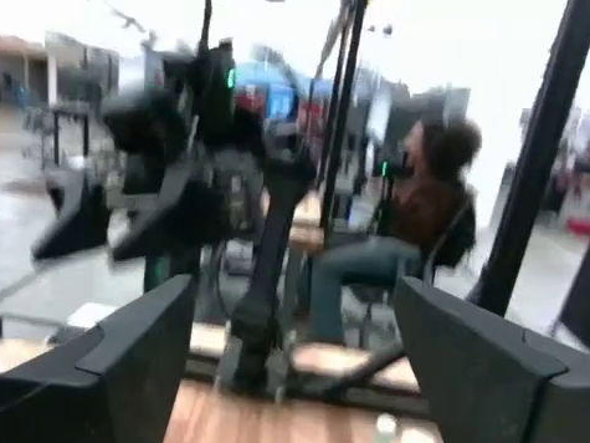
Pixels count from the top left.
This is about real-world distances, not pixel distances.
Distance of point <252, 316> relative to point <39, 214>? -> Around 376.0 cm.
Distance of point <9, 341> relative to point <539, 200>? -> Around 72.9 cm.
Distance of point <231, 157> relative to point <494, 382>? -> Around 28.1 cm.
